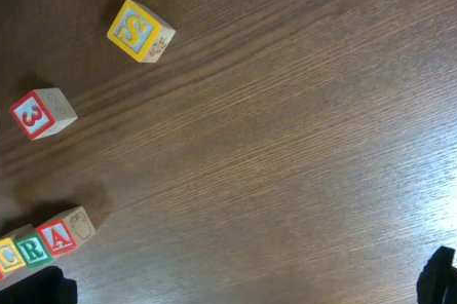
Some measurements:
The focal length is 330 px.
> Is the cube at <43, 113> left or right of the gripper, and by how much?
Left 0.145 metres.
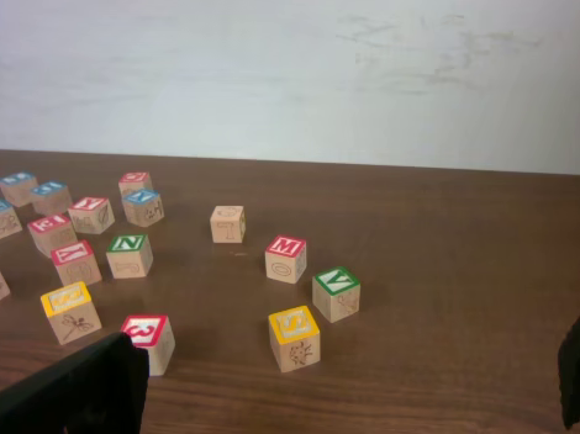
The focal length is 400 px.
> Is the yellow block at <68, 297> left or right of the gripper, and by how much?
Left 0.207 metres.
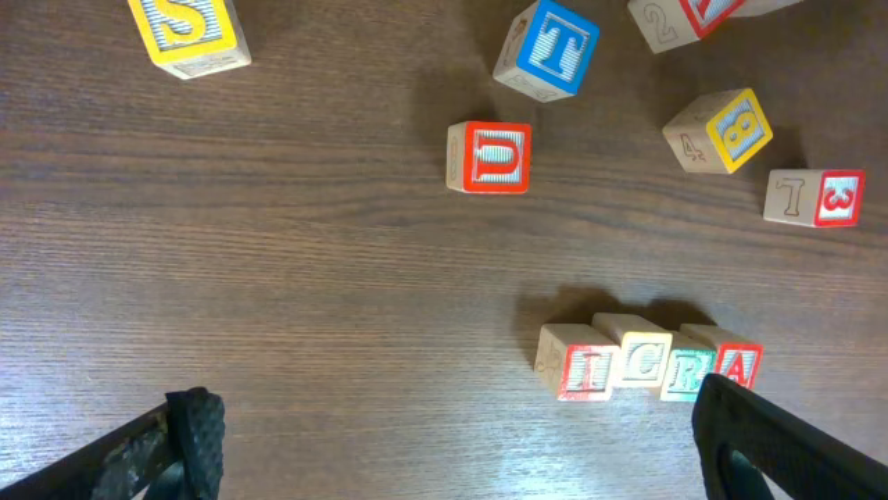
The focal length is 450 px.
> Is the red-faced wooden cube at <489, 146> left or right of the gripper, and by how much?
Right 0.019 metres.
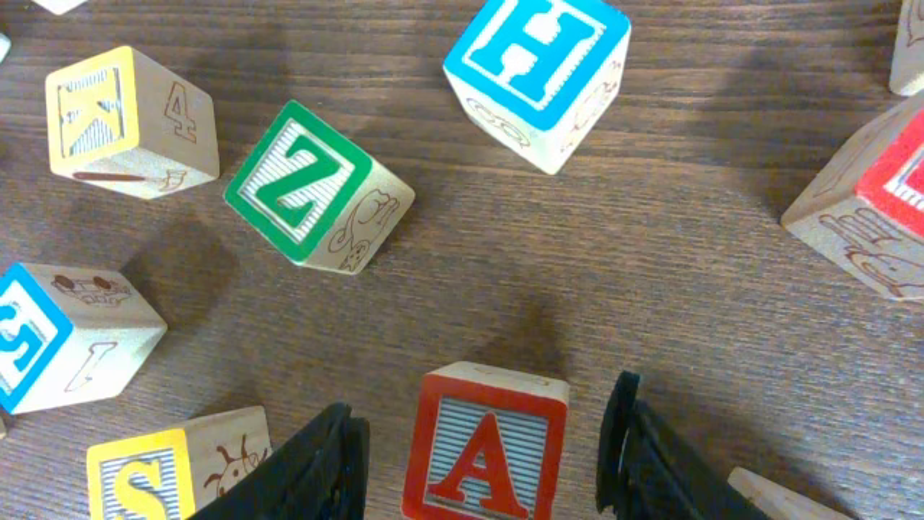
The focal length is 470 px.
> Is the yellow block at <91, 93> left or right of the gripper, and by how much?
Left 0.103 metres.
